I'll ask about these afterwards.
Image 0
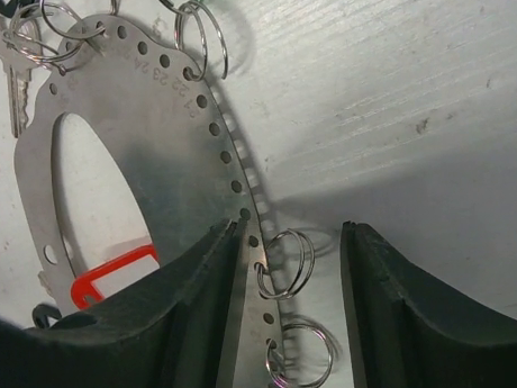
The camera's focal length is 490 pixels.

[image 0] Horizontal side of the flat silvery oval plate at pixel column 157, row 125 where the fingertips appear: right
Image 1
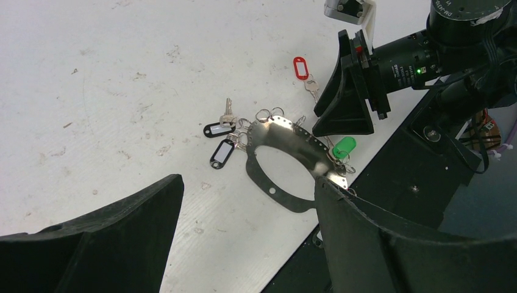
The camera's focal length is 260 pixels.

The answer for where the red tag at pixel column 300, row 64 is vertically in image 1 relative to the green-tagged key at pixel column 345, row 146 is up.
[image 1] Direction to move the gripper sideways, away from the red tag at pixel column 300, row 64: left.
